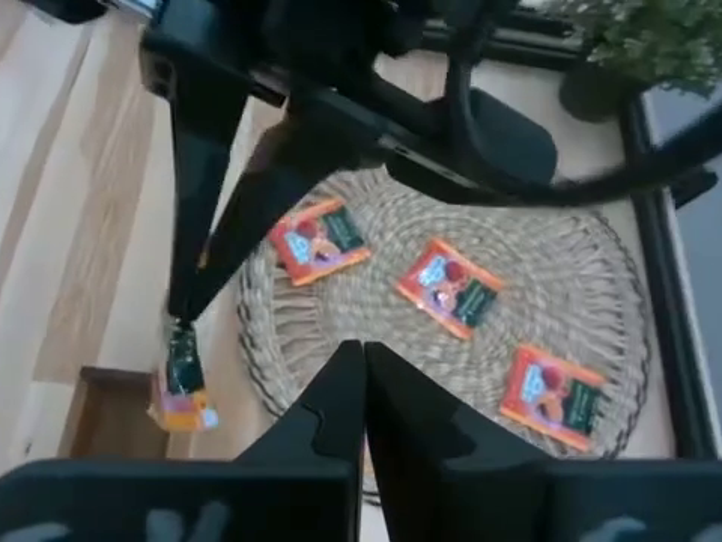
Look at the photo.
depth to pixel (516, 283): 46.6 centimetres
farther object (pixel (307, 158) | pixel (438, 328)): pixel (438, 328)
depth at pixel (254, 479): 3.5 centimetres
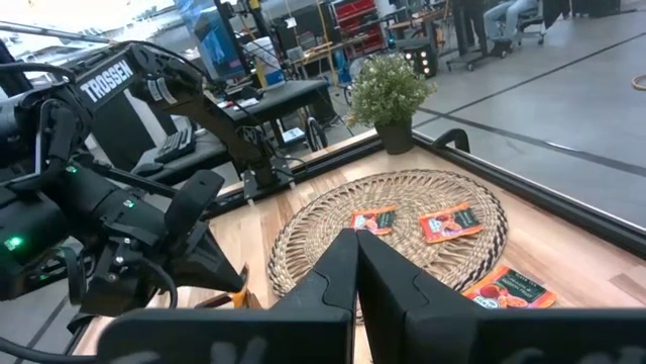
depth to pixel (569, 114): 279.9 centimetres
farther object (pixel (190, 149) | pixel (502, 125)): pixel (502, 125)
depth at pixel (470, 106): 365.8 centimetres
